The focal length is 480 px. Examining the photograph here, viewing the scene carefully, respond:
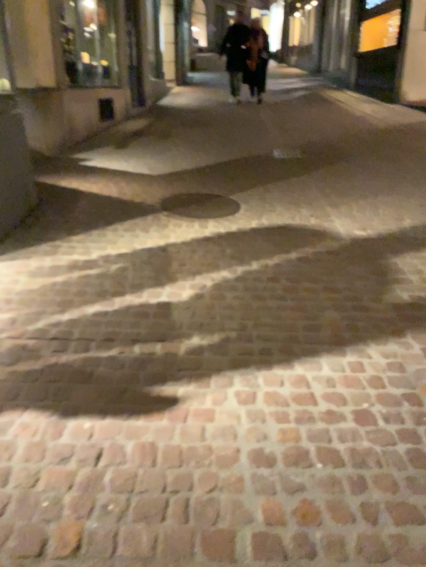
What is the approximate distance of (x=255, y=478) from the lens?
158cm

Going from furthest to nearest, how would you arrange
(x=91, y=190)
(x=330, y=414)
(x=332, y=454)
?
1. (x=91, y=190)
2. (x=330, y=414)
3. (x=332, y=454)

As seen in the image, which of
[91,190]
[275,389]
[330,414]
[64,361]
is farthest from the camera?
[91,190]

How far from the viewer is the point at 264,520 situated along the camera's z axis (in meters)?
1.44

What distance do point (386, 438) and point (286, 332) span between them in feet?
2.47

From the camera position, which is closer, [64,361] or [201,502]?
[201,502]

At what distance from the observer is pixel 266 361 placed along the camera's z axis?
84.9 inches

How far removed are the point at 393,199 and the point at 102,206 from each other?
101 inches

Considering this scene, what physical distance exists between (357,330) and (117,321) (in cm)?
122

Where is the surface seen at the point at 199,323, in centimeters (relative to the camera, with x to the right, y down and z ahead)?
(-6, 24, 244)

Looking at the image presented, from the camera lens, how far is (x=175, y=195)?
4.31 meters

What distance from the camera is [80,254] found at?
3.13 m

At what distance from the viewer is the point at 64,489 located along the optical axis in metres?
1.52

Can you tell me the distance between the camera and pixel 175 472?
1602 mm

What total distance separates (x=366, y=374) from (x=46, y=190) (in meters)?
3.41

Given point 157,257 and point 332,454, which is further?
point 157,257

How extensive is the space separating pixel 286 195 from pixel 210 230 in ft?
3.60

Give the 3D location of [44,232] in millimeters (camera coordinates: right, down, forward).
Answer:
(-1246, -333, 3533)

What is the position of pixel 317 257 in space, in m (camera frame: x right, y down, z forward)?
(0.71, -0.14, 3.21)

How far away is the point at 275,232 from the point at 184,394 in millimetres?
1960

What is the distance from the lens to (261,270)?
9.89ft

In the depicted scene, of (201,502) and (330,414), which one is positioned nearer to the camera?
(201,502)

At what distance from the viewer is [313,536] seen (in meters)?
1.40
